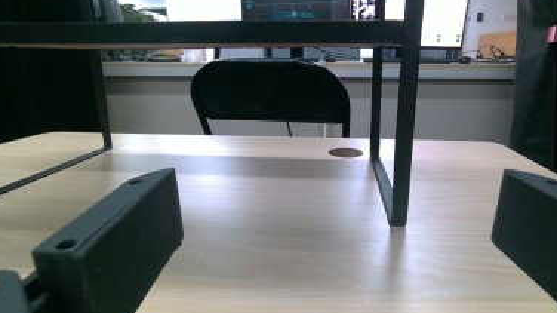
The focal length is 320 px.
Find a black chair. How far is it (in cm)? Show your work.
Position in the image: (268, 91)
Edges: (191, 95), (348, 99)
Size in pixels = √((348 − 191)² + (99 − 95)²) = 157 px
Real size ≈ 39.9 cm
Depth = focal length × real size / size in pixels = 320 × 39.9 / 157 = 81.3 cm
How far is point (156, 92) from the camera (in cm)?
157.5
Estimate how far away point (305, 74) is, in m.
0.791
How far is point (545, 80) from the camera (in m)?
1.119
